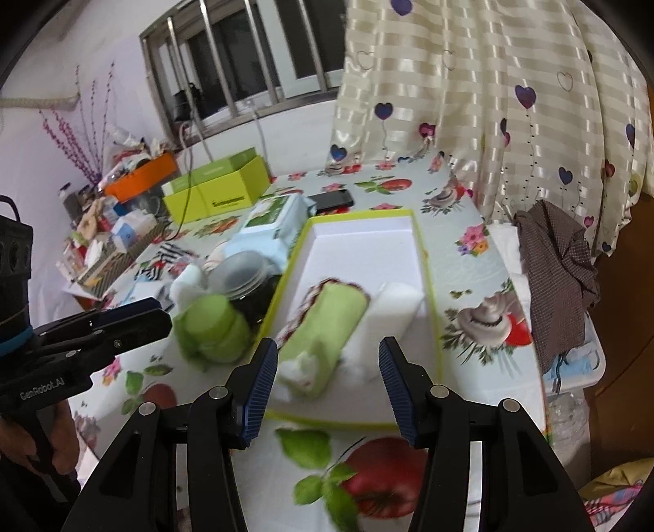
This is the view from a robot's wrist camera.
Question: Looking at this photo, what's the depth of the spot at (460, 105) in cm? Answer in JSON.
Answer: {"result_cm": 42.0}

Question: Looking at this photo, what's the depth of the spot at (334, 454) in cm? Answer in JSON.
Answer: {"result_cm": 15.6}

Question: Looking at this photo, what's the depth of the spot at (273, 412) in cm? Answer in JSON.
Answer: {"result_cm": 16.8}

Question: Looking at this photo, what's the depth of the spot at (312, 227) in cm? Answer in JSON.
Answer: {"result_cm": 36.8}

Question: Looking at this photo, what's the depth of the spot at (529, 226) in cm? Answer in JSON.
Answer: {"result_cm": 43.1}

